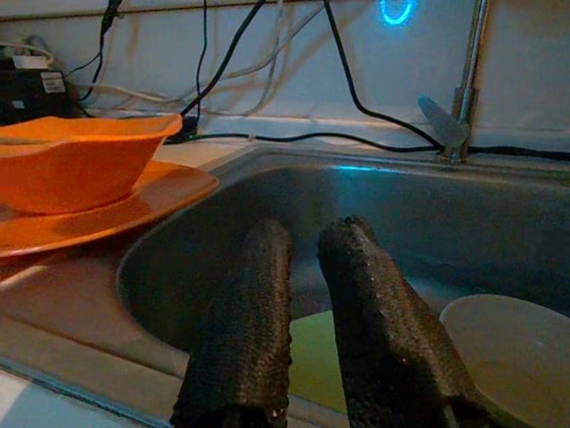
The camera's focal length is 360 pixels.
distance from camera to the round grey plate at column 512, row 339 (centimeters)	35
lens-to-spot at pixel column 131, row 39 distance (centimeters)	60
distance between the spot at pixel column 228, row 108 and the round grey plate at column 512, row 339 (centimeters)	50
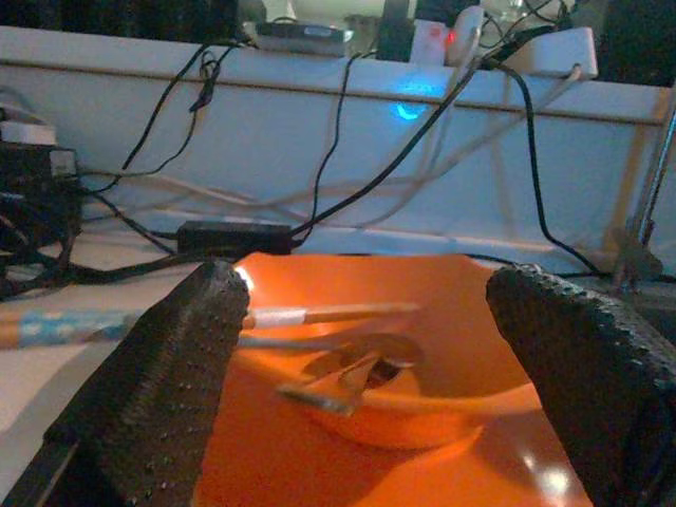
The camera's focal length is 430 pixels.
distance from camera to the spot at pixel column 494, row 300 (centimeters)	10
lens-to-bowl at column 423, row 317 distance (centimeters)	28
distance between the bowl at column 423, row 317 and the spot at pixel column 249, row 45 (centimeters)	37
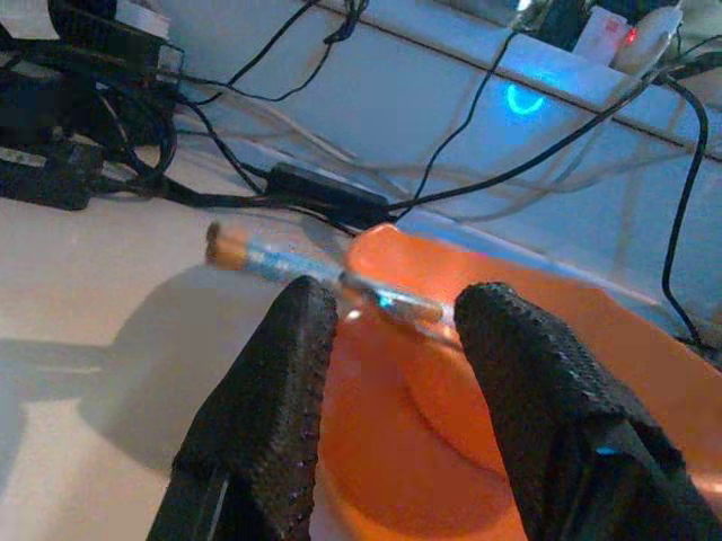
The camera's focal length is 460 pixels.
distance from camera to the spot at pixel column 627, row 409 (centimeters)	6
lens-to-spot at pixel column 561, row 189 distance (centimeters)	49
distance between the long-handled utensil at column 261, row 256 and the spot at pixel column 323, row 206 (centimeters)	37
